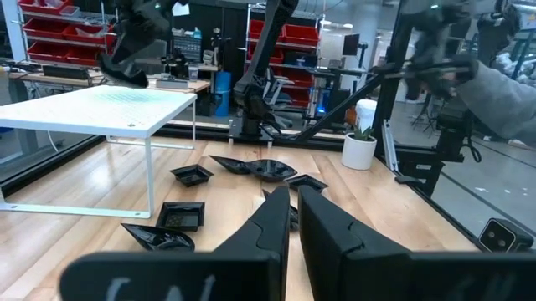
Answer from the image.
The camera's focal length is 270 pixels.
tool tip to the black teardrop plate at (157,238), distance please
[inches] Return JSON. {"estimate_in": 10.7}
